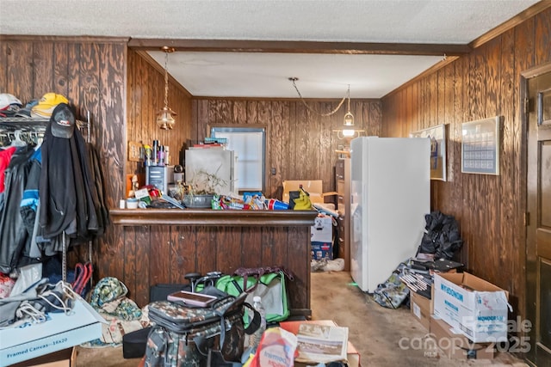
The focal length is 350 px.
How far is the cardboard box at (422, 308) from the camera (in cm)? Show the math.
Opposite edges: (410, 291), (429, 330)
Real size ≈ 39.5 cm
Size in the image = √((429 - 410)² + (330 - 291)²) = 43 px
Distance = focal length × real size / size in the image = 350 × 39.5 / 43 = 321.5 cm
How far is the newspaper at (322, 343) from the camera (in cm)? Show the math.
Opposite edges: (297, 343), (347, 343)
Real size ≈ 21.5 cm
Size in the image = 347 - 297 = 50 px
Distance = focal length × real size / size in the image = 350 × 21.5 / 50 = 150.5 cm
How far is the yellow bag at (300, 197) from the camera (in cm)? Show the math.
Opposite edges: (300, 184), (300, 210)
Real size ≈ 23.1 cm
Size in the image = 210 - 184 = 26 px
Distance = focal length × real size / size in the image = 350 × 23.1 / 26 = 311.0 cm
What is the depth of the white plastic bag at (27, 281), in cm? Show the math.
Opposite edges: (8, 296), (42, 272)
Real size ≈ 31.7 cm
Size in the image = √((42 - 8)² + (296 - 272)²) = 42 px
Distance = focal length × real size / size in the image = 350 × 31.7 / 42 = 264.2 cm
